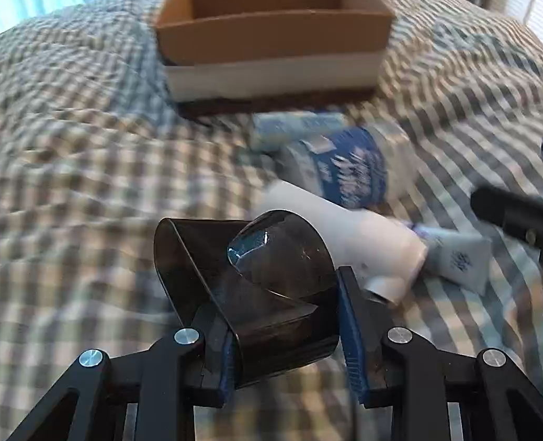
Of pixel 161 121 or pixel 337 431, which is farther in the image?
pixel 161 121

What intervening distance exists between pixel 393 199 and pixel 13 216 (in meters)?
0.249

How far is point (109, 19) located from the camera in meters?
0.445

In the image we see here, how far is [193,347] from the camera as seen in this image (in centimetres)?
7.7

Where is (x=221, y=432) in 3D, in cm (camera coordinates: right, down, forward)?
(-2.0, 8.0, 10.1)

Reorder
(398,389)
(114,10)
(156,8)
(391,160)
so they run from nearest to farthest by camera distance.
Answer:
(398,389) < (391,160) < (156,8) < (114,10)

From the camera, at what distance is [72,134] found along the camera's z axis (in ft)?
0.635

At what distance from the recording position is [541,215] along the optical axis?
0.090m

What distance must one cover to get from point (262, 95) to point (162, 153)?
0.137 meters

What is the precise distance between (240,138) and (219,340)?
23.2cm

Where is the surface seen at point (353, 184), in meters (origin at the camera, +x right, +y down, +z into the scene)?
(0.054, -0.024, 0.208)

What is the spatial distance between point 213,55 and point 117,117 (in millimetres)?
101

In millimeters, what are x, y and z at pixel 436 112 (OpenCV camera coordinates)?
(153, -99, 260)

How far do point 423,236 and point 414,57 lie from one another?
30.6cm

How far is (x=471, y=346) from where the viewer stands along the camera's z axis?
0.126m

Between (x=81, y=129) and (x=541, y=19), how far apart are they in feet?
9.472

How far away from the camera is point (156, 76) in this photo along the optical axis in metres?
0.337

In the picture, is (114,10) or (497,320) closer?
(497,320)

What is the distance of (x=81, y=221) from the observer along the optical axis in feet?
0.482

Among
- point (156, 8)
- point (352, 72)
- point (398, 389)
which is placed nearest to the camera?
point (398, 389)

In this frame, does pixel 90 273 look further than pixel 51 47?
No

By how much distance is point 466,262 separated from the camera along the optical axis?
0.163 meters

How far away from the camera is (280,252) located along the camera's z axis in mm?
111
